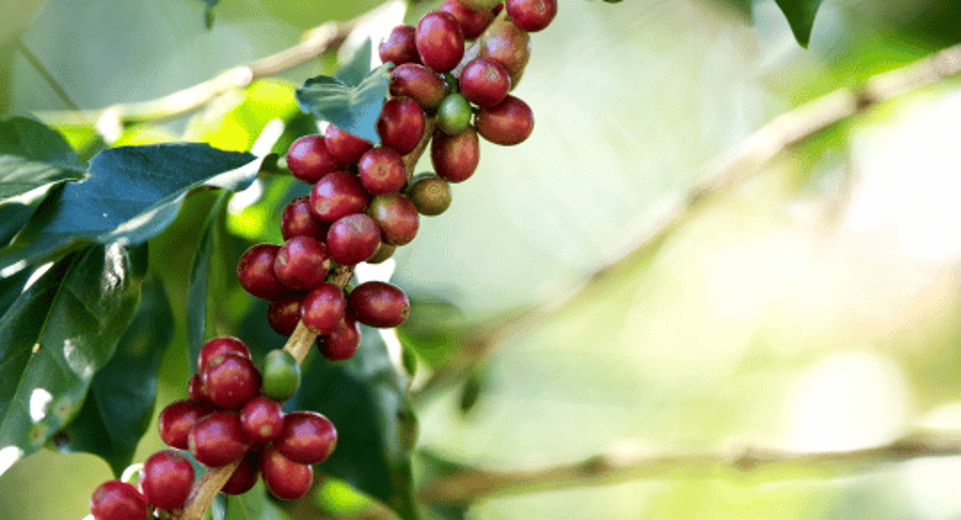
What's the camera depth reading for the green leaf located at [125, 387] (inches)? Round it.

Around 13 inches

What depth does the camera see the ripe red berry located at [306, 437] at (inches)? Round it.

Around 10 inches

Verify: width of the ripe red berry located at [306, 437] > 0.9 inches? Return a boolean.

False

